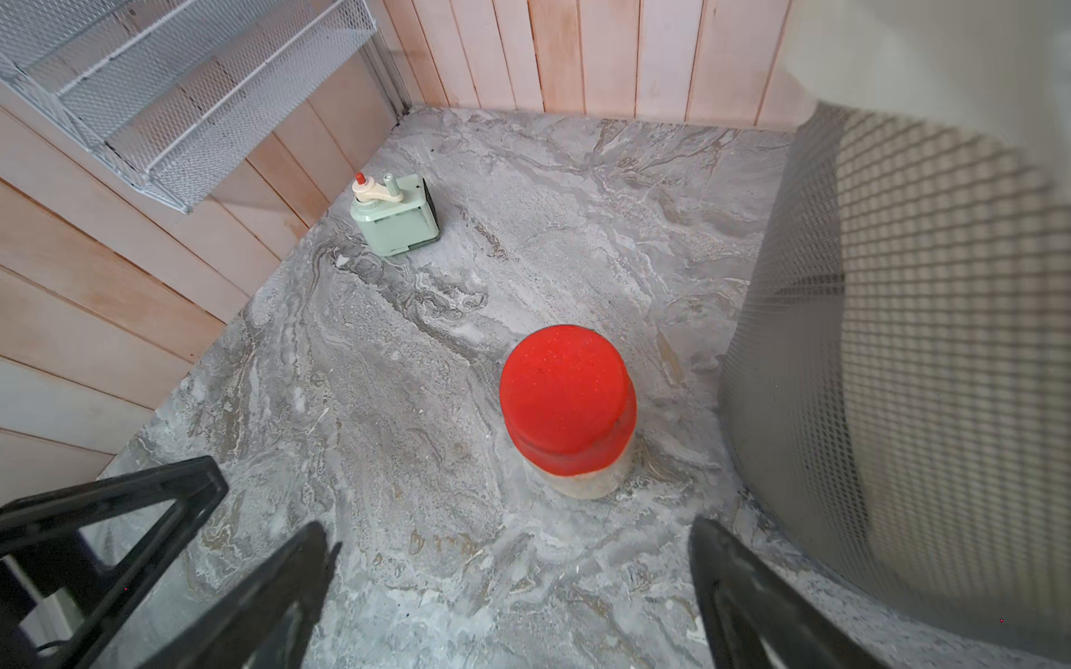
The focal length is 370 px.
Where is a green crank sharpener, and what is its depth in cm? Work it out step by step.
Location: (392, 210)
Edge pixels: (354, 221), (430, 196)
Size in the image = √((430 − 354)² + (221 − 196)²) = 80 px
True size ≈ 8.7 cm
Depth = focal length × true size / size in the image = 370 × 8.7 / 80 = 40.2 cm
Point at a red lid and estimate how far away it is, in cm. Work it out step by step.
Location: (567, 393)
Edge pixels: (503, 414), (632, 385)
Size in the image = √((632 − 503)² + (414 − 385)²) = 132 px
True size ≈ 6.4 cm
Depth = focal length × true size / size in the image = 370 × 6.4 / 132 = 17.9 cm
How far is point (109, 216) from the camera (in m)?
0.428
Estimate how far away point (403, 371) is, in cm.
38.0
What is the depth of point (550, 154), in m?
0.484
